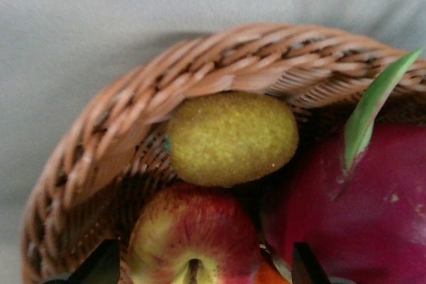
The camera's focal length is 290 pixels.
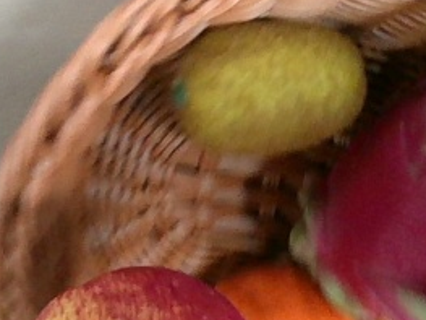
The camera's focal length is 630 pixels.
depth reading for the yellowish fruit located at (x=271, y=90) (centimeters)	20.0
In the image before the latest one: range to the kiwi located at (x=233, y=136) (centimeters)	12.8
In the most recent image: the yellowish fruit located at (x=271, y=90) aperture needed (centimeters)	4.7
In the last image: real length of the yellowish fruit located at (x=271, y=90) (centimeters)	6.6
